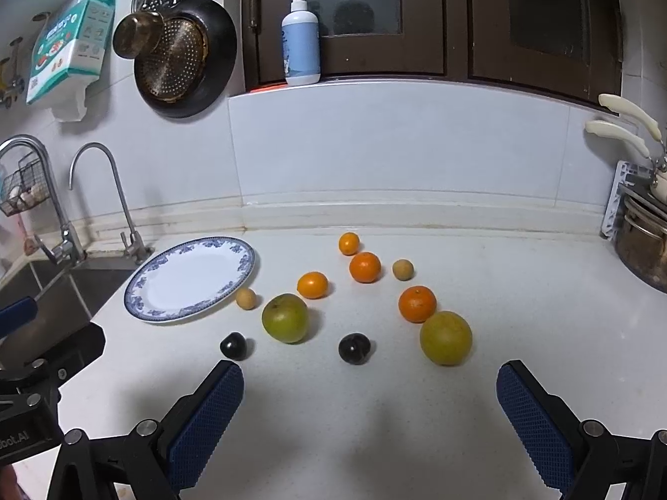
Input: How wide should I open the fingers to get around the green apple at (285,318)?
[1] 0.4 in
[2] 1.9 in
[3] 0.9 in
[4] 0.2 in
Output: [2] 1.9 in
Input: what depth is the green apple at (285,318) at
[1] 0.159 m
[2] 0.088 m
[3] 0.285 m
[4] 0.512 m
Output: [3] 0.285 m
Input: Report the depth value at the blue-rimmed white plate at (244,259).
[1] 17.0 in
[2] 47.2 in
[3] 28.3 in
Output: [1] 17.0 in
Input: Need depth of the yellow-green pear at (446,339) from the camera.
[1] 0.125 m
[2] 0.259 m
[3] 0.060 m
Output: [2] 0.259 m
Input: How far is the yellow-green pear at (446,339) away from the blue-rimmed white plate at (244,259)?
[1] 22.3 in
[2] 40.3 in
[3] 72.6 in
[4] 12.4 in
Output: [4] 12.4 in
